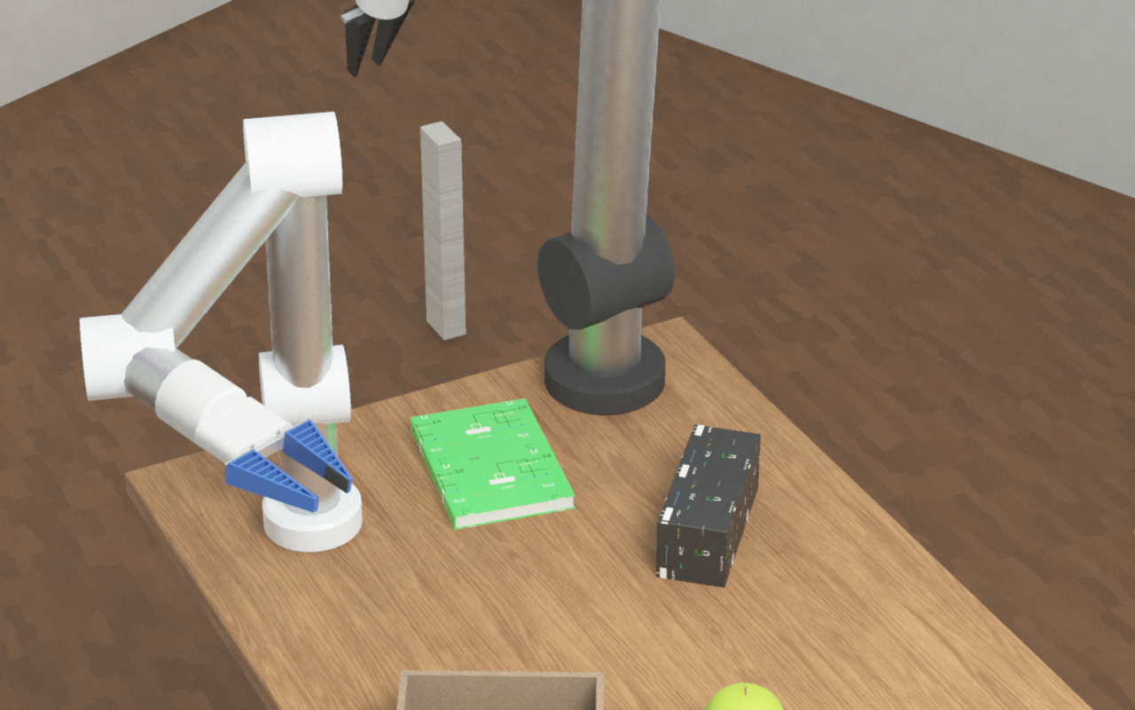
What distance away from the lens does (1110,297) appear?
480.0cm

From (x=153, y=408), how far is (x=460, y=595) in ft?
1.352

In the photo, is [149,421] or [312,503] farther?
[149,421]

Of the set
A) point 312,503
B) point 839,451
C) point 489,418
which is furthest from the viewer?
point 839,451

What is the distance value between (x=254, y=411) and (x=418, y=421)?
502 mm

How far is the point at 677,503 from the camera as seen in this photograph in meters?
2.773

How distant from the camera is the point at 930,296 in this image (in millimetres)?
4802

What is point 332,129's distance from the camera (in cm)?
254.4

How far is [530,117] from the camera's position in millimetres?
5383

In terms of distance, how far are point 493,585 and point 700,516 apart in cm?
22.9

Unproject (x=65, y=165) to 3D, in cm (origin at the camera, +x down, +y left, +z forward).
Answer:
(-37.1, 98.5, 521.3)

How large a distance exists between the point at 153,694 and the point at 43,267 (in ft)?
4.132

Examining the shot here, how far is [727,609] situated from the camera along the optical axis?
274.2 cm

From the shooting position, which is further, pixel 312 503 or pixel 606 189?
pixel 606 189

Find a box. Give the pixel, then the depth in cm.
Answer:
(708, 506), 276.9 cm

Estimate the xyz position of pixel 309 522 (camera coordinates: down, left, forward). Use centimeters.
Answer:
(17.7, 27.2, 280.9)

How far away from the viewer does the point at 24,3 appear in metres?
5.373

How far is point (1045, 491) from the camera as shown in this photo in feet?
14.104
